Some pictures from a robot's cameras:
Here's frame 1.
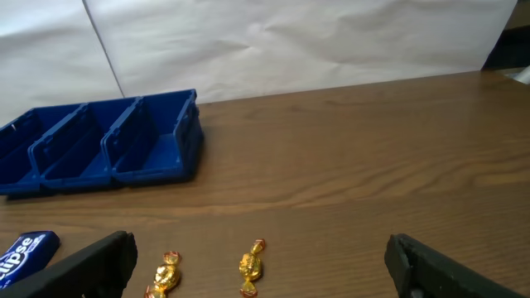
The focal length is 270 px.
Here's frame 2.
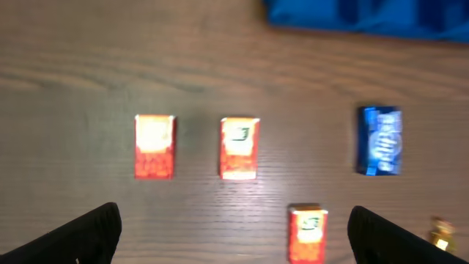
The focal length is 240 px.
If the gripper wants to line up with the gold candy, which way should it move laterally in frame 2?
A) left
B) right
B) right

